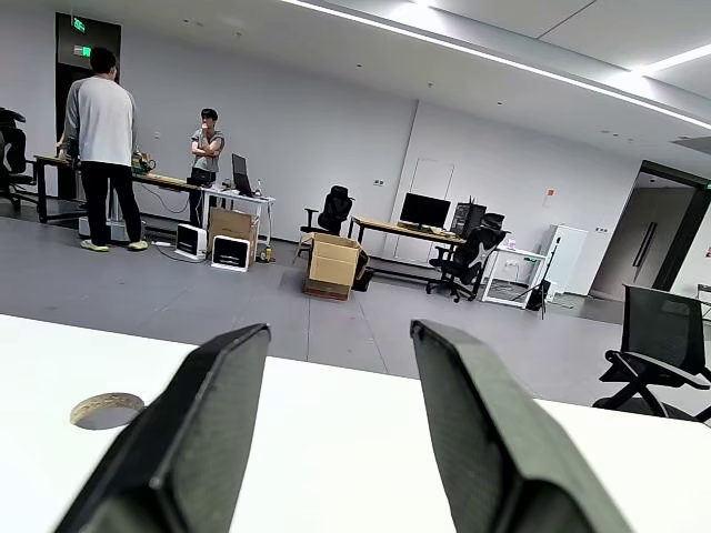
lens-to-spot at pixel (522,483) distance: 51 millimetres
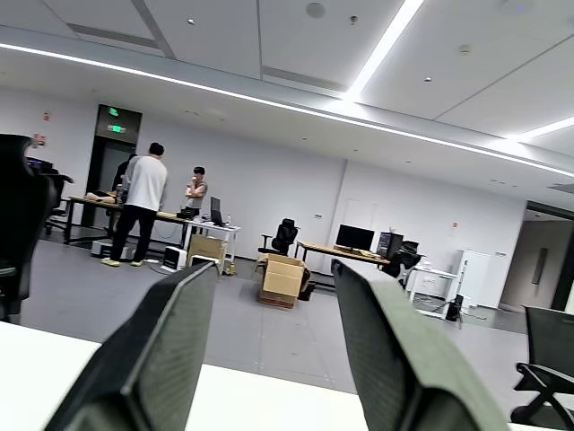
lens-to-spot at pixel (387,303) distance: 67 millimetres
